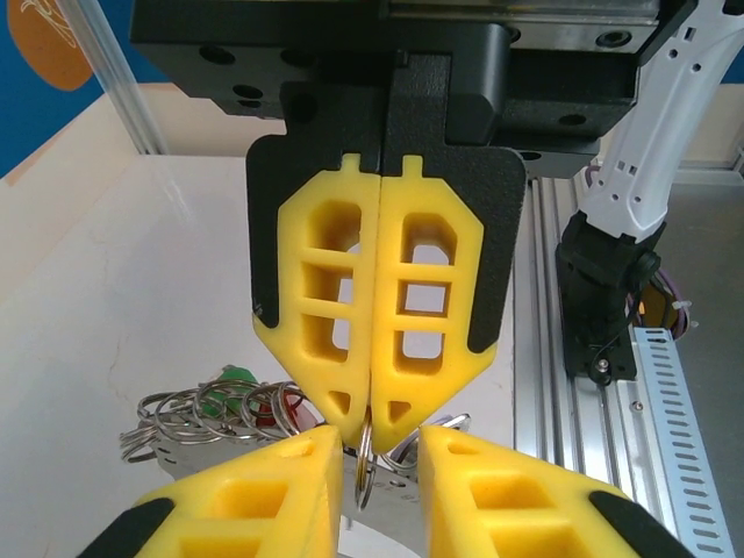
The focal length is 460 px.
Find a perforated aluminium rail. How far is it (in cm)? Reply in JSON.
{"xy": [699, 514], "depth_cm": 39.0}
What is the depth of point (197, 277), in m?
0.642
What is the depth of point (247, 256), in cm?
66.1
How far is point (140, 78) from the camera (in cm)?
79.5
